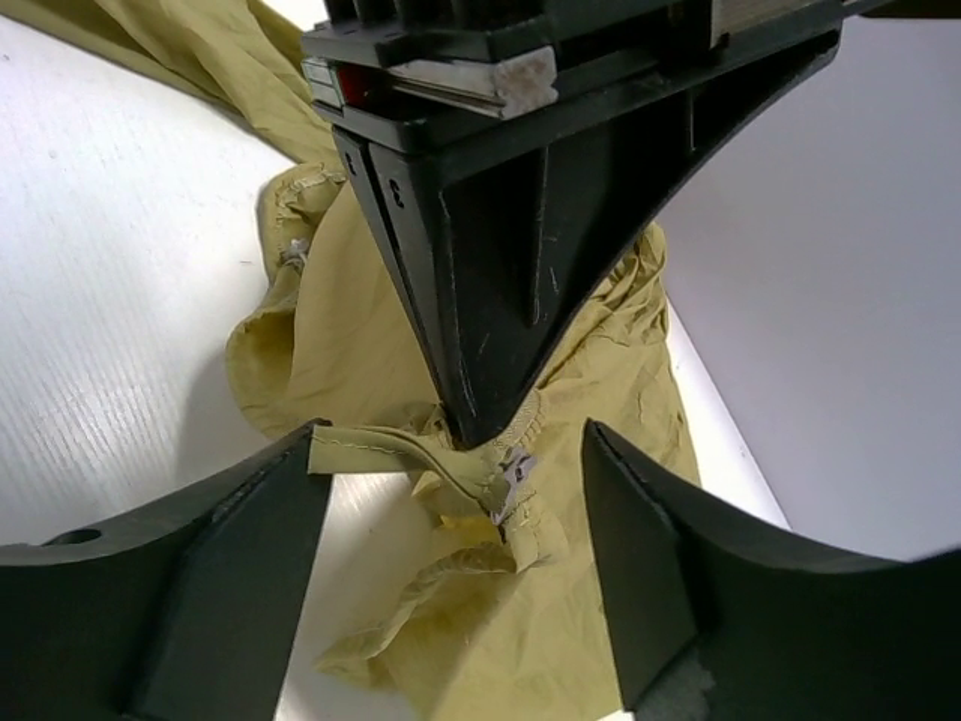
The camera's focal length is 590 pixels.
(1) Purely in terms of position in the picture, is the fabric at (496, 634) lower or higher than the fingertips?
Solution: Lower.
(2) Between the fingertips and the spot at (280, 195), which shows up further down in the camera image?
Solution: The fingertips.
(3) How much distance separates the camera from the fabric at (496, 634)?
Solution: 304mm.
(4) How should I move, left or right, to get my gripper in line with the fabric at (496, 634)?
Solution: Right.
